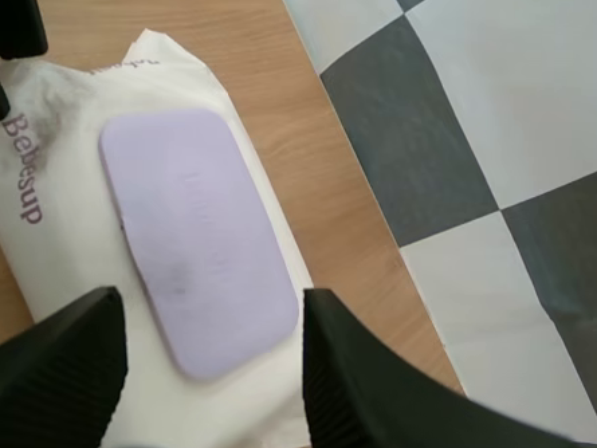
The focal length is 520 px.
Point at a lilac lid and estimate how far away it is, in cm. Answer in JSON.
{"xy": [199, 240], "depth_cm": 20.9}
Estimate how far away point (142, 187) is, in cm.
20.5
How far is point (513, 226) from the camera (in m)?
0.343
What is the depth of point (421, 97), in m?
0.379
